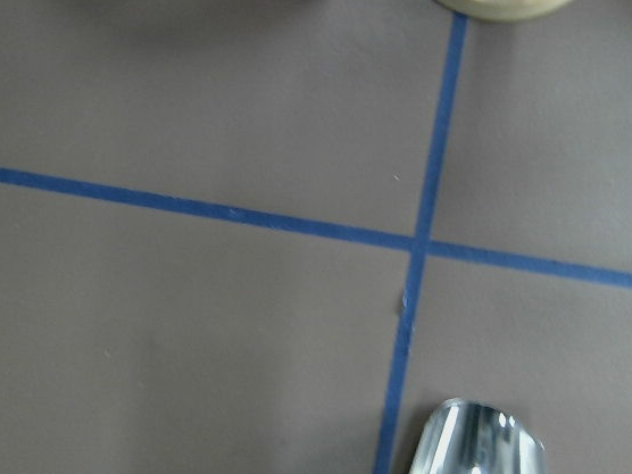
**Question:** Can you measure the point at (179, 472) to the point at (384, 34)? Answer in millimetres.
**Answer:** Approximately 311 mm.

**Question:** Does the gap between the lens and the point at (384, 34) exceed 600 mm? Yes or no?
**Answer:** no

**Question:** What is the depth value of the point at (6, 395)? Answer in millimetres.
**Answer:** Looks like 332 mm.

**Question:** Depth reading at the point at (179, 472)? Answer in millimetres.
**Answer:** Roughly 332 mm.

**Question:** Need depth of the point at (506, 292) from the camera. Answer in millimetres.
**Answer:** Roughly 339 mm from the viewpoint.

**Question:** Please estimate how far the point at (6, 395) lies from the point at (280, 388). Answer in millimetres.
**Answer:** ~173 mm

